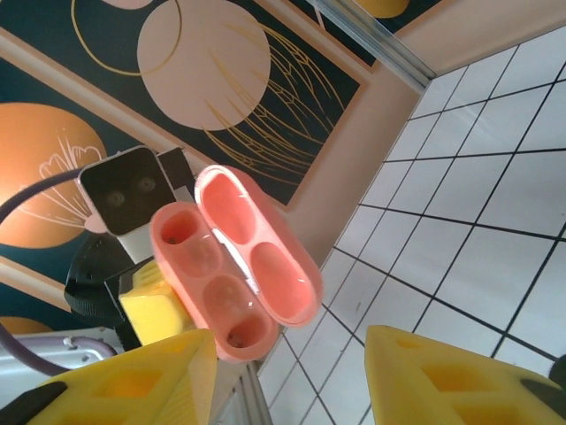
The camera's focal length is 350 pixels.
What depth would a depth sensor at the camera report for the surface at (210, 367)? I need it in cm. Leave out the unit. Answer: 8.7
What depth would a depth sensor at the camera report for the surface at (155, 233)? I need it in cm. Leave out the unit. Answer: 11.7
What depth would a depth sensor at the camera report for the surface at (111, 132)? I need it in cm. Leave out the unit. Answer: 64.8
